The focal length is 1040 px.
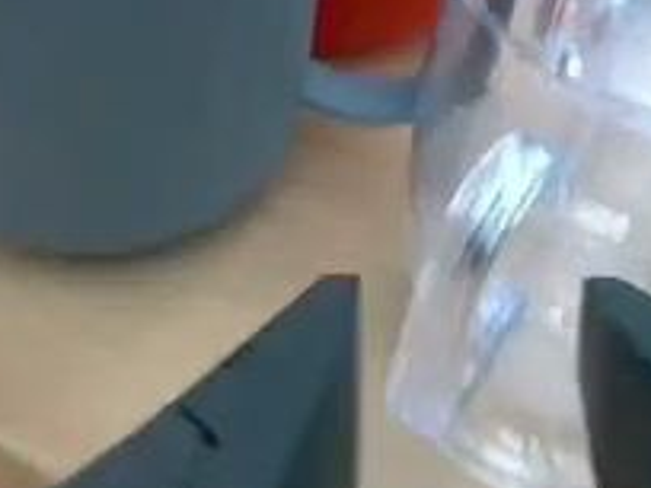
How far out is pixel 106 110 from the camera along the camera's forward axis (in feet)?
0.542

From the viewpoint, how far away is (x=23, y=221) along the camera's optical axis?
18.6 centimetres

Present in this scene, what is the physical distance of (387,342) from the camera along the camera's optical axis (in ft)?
0.676

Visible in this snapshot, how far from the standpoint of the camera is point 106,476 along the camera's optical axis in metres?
0.067

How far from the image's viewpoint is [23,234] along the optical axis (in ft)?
0.620

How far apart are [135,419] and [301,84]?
6.9cm

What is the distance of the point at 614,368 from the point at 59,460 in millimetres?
114

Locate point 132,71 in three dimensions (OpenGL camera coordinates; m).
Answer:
(-0.029, 0.027, -0.160)

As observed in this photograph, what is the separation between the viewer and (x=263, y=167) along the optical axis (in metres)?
0.202

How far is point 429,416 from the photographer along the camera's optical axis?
0.191 meters

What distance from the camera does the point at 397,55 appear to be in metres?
0.250

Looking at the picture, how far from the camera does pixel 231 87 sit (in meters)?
0.175

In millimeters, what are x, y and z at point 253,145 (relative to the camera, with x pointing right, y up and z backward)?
(-13, 19, -192)

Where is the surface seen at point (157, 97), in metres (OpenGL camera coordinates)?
(-0.026, 0.024, -0.165)

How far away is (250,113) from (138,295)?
4.6cm
